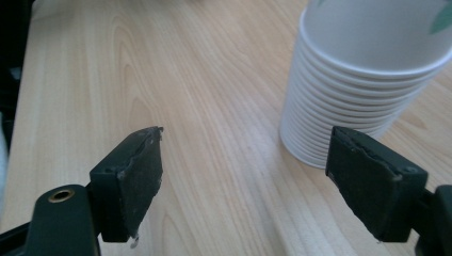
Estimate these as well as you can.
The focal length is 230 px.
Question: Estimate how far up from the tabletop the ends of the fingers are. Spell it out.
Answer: eight centimetres

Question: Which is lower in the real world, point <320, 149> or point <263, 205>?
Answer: point <263, 205>

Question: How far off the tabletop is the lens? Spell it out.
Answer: eighteen centimetres

